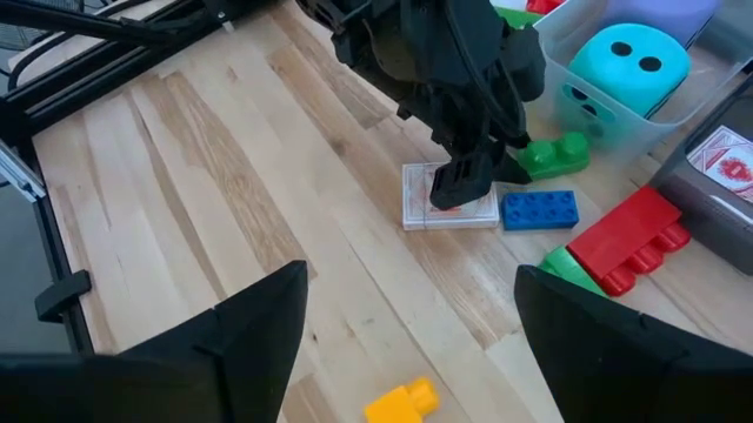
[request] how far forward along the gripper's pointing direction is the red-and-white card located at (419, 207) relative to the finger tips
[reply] Still 26.2 cm.
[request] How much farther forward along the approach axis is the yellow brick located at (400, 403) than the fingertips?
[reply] Roughly 13.2 cm ahead of the tips.
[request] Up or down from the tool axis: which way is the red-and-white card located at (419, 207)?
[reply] Move down.
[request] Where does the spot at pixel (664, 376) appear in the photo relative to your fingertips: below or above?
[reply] The spot at pixel (664, 376) appears below the fingertips in the photo.
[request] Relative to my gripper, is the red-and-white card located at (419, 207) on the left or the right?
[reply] The red-and-white card located at (419, 207)? right.
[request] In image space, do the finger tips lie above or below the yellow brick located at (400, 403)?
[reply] In the image, the finger tips are above the yellow brick located at (400, 403).
